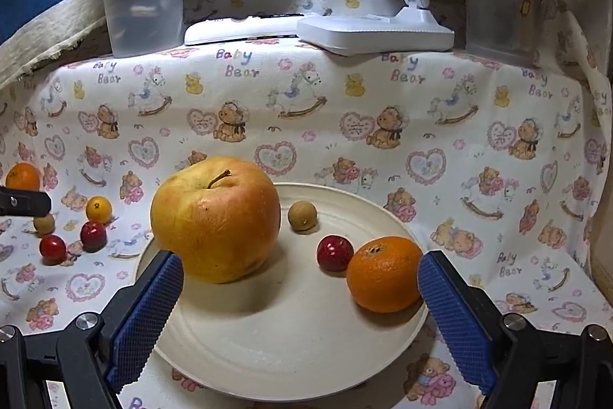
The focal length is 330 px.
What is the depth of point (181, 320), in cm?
17.6
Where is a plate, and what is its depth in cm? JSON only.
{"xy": [279, 358], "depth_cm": 15.7}
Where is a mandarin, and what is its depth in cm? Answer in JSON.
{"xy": [383, 273], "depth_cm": 17.1}
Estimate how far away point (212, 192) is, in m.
0.178
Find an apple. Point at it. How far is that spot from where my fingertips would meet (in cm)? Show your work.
Where the fingertips would meet: pixel (304, 253), depth ~ 12.9 cm
Apple: pixel (215, 220), depth ~ 17.0 cm
Ahead = object depth - fingertip depth = 17.0 - 12.9 = 4.1 cm
Right of the fingertips ~ -4.8 cm
Down from the fingertips ~ -0.6 cm
Distance = sqrt(ahead**2 + right**2 + down**2) = sqrt(4.1**2 + (-4.8)**2 + (-0.6)**2) = 6.3 cm
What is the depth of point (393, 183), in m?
0.273
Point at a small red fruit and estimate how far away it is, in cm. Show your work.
Pixel: (334, 253)
Edge pixels: (325, 271), (342, 236)
Apparent size = sqrt((342 - 325)**2 + (271 - 236)**2) = 39 px
True size ~ 2.7 cm
Distance = focal length * true size / apparent size = 330 * 2.7 / 39 = 22.8 cm
